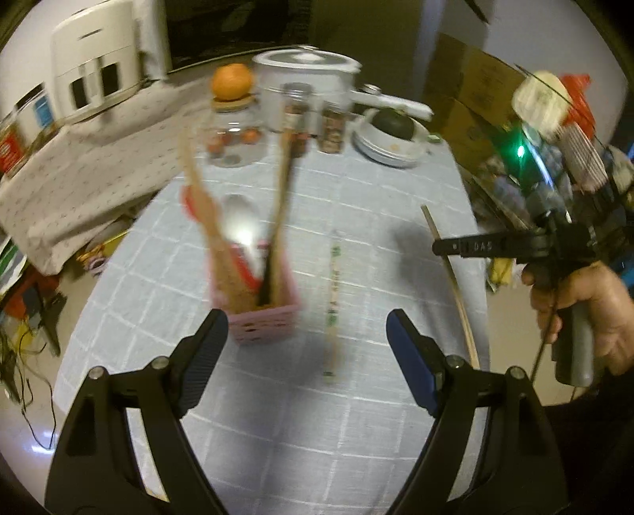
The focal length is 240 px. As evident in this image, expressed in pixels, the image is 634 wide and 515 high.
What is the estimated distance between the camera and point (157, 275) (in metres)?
0.300

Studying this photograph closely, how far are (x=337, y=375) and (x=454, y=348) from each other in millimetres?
168

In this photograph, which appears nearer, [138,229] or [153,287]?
[153,287]

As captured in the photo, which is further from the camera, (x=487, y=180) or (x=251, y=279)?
(x=487, y=180)

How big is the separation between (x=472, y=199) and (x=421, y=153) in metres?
0.291

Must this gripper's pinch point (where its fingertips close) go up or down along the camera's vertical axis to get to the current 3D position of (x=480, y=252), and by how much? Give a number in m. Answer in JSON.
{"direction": "up", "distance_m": 0.033}

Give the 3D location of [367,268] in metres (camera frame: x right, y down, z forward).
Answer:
(0.085, 0.026, 0.333)

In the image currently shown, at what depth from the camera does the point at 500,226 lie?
0.507m

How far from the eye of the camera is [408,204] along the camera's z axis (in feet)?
1.362

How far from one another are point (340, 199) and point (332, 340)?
0.779 ft

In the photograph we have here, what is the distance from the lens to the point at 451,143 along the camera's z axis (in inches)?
38.39

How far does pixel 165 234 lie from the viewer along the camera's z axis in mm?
339

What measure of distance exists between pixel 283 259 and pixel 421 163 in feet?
1.498

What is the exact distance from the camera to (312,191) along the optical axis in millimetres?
413

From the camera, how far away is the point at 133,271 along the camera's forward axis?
0.978ft

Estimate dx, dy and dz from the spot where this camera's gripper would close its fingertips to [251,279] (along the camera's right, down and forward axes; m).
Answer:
(-0.054, -0.005, 0.104)

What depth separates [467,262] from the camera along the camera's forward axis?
13.87 inches

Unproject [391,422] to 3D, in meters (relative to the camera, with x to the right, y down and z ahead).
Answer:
(0.098, 0.198, 0.216)

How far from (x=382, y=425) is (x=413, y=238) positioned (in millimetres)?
284

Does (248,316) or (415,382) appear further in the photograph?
(248,316)

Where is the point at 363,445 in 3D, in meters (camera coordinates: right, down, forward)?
(0.064, 0.217, 0.200)

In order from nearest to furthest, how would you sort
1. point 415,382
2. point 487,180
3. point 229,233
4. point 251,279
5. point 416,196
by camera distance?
1. point 415,382
2. point 229,233
3. point 251,279
4. point 416,196
5. point 487,180

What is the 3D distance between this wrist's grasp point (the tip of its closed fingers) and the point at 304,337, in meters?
0.158

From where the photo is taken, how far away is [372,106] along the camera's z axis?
1.651 ft

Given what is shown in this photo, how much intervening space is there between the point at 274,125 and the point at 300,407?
0.533 m

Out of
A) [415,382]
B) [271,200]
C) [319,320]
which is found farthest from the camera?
[271,200]

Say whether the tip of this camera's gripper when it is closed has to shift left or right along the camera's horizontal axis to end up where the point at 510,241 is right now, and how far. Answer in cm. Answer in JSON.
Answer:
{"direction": "right", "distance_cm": 13.6}
